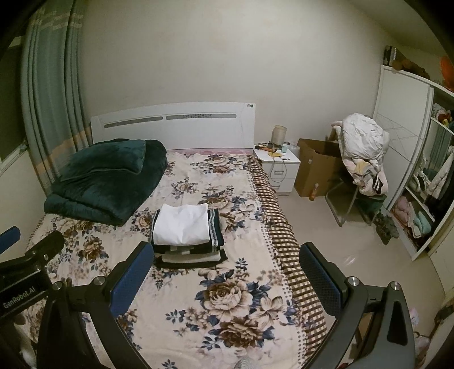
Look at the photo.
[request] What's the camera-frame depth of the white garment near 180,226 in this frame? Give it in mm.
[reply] Close to 652 millimetres.
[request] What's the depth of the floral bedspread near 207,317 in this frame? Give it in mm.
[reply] Close to 527 millimetres.
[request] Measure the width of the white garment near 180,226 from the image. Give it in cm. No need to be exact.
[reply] Maybe 21 centimetres.
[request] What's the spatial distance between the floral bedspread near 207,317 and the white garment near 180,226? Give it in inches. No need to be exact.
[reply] Roughly 15 inches in a straight line.
